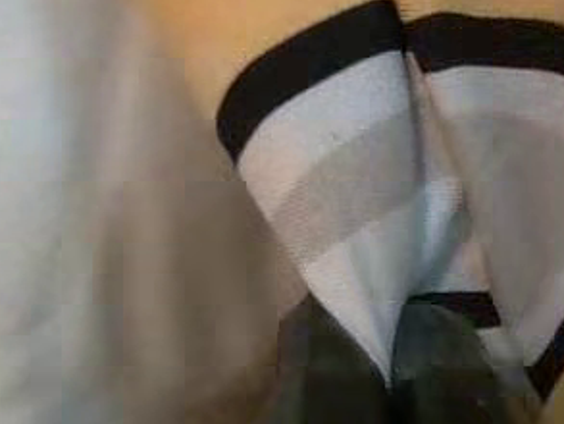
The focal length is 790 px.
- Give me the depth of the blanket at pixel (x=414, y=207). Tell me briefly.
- Depth: 8.6 cm.
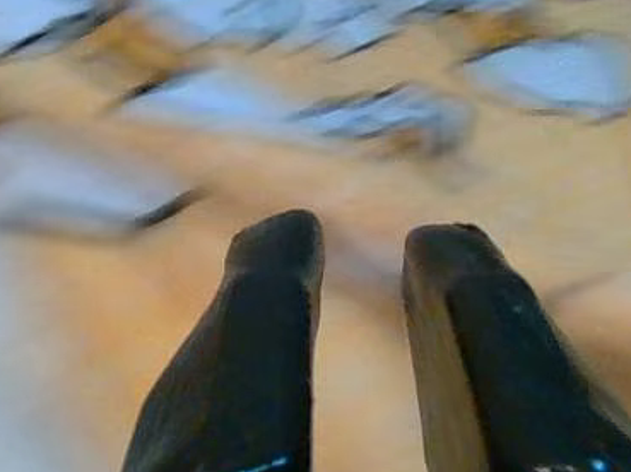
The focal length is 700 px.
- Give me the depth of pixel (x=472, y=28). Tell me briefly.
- Depth: 51.6 cm.
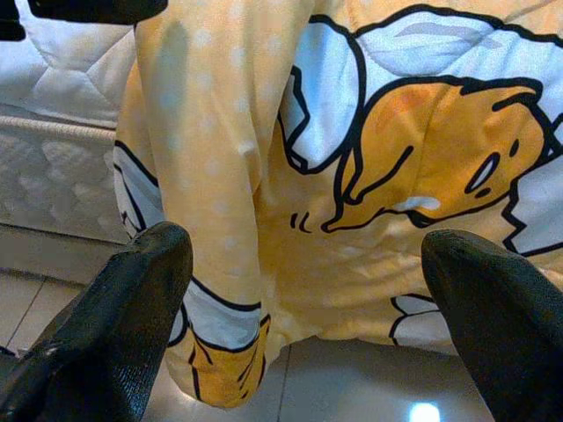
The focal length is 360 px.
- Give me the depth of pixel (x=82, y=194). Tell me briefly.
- Depth: 40.4 cm.
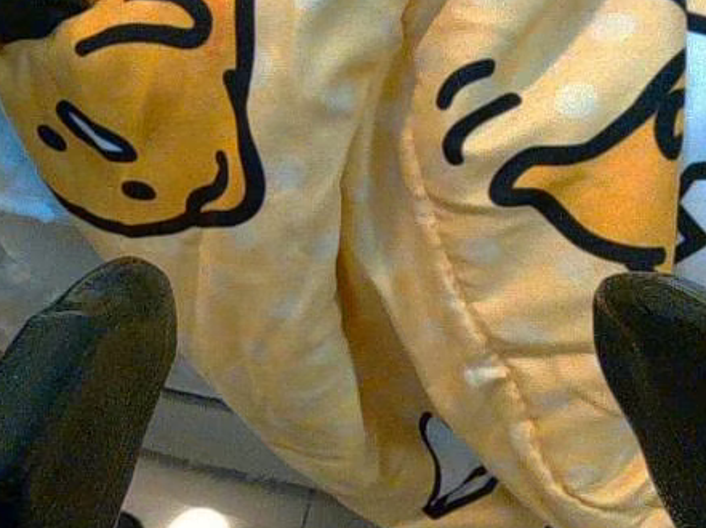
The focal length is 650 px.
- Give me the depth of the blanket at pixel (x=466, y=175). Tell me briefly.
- Depth: 19.1 cm.
